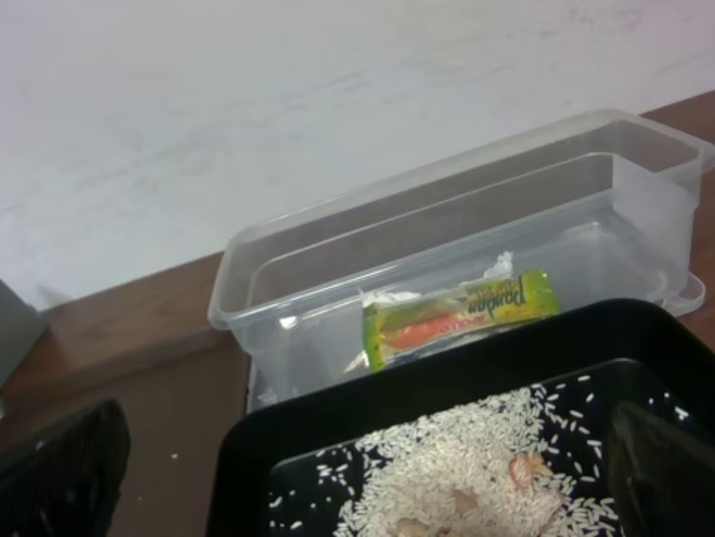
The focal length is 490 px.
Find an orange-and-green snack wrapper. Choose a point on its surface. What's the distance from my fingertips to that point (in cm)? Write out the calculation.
Where the fingertips would meet: pixel (358, 444), depth ~ 9.5 cm
Orange-and-green snack wrapper: pixel (484, 305), depth ~ 33.9 cm
Forward = object depth - fingertip depth = 33.9 - 9.5 = 24.4 cm
Right of the fingertips ~ 8.8 cm
Down from the fingertips ~ -0.8 cm
Total distance = sqrt(forward**2 + right**2 + down**2) = sqrt(24.4**2 + 8.8**2 + (-0.8)**2) = 26.0 cm
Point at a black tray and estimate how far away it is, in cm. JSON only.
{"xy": [620, 342], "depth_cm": 30.0}
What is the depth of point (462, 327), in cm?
33.6
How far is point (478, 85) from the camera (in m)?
0.557
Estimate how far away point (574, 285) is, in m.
0.345
